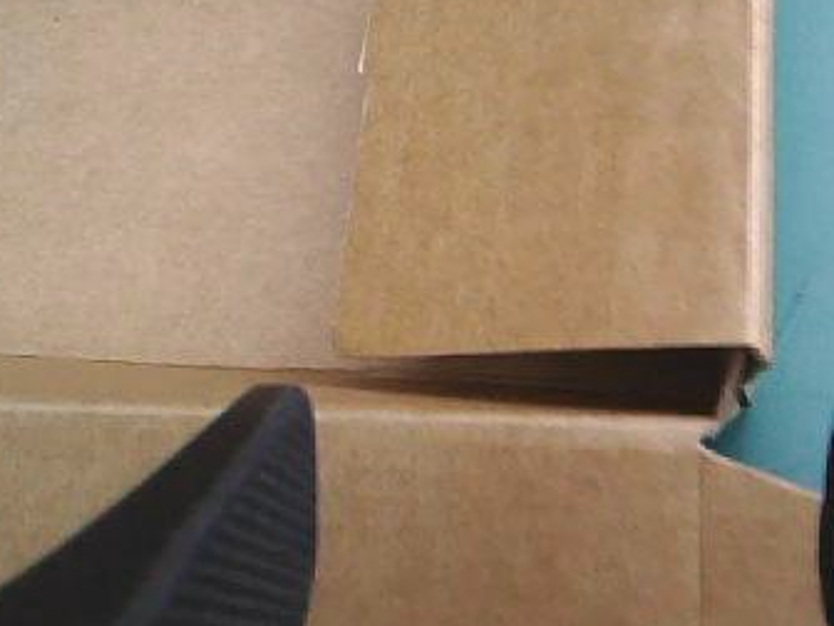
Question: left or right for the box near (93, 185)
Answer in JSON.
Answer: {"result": "left"}

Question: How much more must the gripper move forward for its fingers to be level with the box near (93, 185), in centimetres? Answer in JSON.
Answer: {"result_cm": 18.7}

